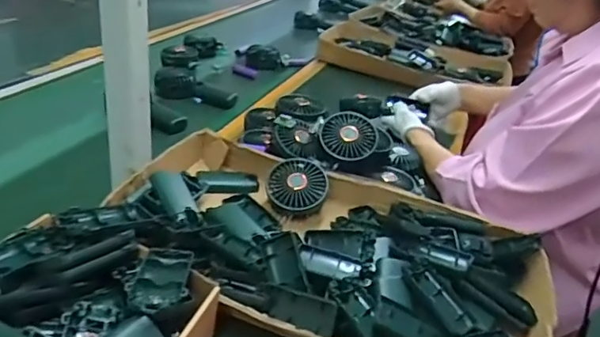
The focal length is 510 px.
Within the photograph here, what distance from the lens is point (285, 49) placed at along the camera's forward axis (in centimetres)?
164.7

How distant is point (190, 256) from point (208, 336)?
82 millimetres

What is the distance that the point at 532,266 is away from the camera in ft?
2.166

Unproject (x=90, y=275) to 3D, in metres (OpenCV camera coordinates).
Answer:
(-0.190, 0.098, 0.463)

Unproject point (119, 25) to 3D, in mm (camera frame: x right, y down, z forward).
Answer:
(-204, -161, 573)

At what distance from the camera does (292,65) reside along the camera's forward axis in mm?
1288

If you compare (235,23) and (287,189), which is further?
(235,23)

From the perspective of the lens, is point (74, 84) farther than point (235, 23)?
No

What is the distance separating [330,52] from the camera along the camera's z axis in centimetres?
131.5

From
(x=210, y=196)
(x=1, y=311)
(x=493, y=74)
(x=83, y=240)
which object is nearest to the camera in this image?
(x=1, y=311)

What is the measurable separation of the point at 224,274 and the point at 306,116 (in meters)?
0.358

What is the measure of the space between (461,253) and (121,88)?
1.469 ft

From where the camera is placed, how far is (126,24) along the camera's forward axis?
1.882ft

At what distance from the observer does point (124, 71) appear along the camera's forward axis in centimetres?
59.6

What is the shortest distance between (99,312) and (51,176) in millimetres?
396

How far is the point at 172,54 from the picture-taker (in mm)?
1222

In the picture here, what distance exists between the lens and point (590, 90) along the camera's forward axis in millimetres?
619

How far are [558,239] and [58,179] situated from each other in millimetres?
754

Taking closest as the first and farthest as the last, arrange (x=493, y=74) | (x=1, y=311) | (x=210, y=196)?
(x=1, y=311) < (x=210, y=196) < (x=493, y=74)

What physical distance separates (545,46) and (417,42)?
2.192ft

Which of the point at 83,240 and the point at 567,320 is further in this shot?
the point at 567,320

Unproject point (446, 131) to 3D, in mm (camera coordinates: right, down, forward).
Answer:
(334, -84, 1156)

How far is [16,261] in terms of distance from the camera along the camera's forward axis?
463mm
